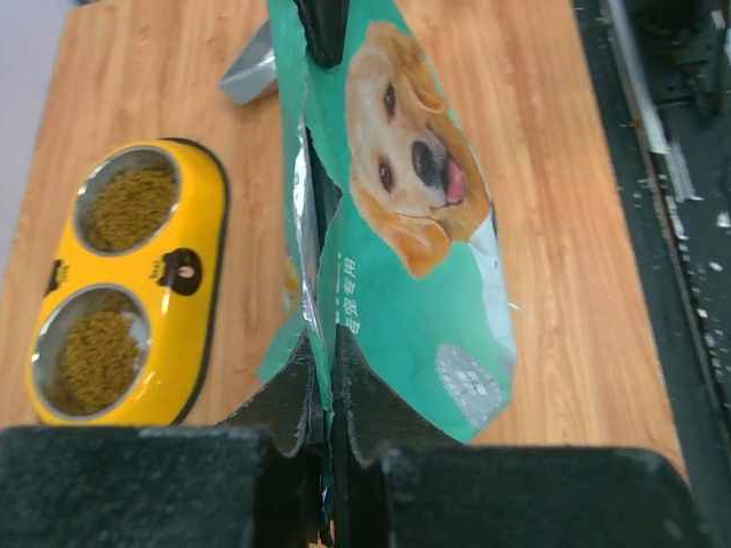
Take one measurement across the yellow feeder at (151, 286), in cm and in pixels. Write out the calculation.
Physical span ≈ 18.4 cm
Opposite edges: (52, 271), (215, 296)
Span in pixels = √((215 - 52)² + (296 - 271)²) = 165 px
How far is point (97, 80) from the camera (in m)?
0.70
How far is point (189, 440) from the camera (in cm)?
3.4
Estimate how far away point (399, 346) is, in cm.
17.7
